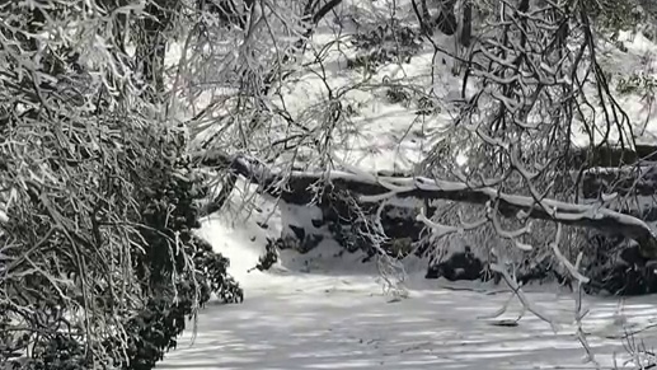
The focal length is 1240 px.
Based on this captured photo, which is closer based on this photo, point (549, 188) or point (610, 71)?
point (549, 188)

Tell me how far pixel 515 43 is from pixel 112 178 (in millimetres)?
2216

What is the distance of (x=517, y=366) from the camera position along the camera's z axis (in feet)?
28.4

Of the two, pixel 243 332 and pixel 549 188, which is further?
pixel 243 332

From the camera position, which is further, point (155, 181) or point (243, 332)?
point (243, 332)

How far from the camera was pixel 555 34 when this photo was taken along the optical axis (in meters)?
6.14

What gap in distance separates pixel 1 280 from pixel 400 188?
2.58 meters

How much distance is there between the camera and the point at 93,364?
6544mm

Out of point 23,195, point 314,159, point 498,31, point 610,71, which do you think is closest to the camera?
point 23,195

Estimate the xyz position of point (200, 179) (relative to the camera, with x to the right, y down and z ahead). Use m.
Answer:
(-0.85, -0.03, 8.21)

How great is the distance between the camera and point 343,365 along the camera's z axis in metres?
8.82

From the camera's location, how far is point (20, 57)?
16.3 feet

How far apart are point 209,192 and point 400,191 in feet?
17.5

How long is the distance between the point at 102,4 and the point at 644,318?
6.01 metres

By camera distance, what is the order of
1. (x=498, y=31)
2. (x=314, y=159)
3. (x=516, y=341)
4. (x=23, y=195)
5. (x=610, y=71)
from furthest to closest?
(x=610, y=71) > (x=516, y=341) > (x=314, y=159) > (x=498, y=31) > (x=23, y=195)

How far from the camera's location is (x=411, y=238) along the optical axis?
1350 cm

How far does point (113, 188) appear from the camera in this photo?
6.04m

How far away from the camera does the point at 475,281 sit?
13225 mm

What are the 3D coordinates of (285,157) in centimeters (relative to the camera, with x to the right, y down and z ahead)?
(-28, -18, 803)

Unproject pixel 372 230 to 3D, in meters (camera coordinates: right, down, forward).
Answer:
(0.40, 0.41, 10.93)

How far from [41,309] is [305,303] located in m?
5.44

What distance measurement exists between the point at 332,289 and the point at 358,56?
9.00 ft

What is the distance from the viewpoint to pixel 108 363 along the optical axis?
6270mm
